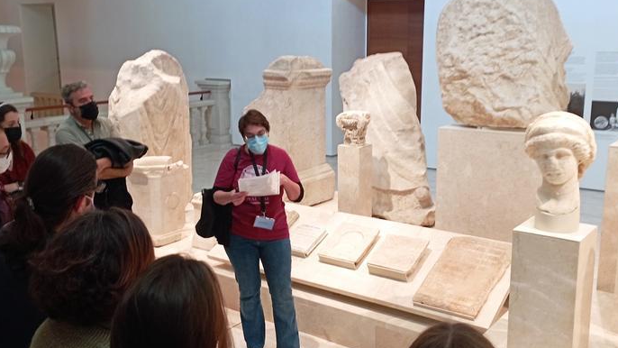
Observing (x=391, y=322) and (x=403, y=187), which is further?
(x=403, y=187)

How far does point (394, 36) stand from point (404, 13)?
1.28 feet

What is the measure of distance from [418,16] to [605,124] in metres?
3.45

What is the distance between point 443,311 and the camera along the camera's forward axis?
385cm

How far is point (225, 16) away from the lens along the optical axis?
11.1m

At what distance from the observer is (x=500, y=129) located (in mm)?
4889

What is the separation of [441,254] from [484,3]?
197 centimetres

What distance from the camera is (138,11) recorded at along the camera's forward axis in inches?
483

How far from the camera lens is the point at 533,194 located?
4691 millimetres

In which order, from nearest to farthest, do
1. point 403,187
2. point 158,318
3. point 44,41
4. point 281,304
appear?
point 158,318, point 281,304, point 403,187, point 44,41

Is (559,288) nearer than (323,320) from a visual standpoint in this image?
Yes

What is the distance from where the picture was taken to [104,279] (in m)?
1.53

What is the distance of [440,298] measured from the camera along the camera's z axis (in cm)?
390

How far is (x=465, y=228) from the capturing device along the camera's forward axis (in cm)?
506

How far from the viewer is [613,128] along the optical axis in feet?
25.4

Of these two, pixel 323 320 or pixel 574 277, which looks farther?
pixel 323 320

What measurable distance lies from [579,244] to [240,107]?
28.5 feet

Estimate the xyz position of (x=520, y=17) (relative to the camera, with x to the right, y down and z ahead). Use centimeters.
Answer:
(157, -116, 467)

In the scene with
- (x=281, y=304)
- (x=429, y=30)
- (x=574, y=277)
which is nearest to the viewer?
(x=574, y=277)

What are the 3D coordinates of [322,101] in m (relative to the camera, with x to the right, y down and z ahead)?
(0.13, -0.74, 6.43)

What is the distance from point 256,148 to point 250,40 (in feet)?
24.9

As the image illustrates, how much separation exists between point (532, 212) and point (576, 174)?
157 centimetres

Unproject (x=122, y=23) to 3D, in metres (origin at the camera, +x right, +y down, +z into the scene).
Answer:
(-3.74, -3.02, 12.58)
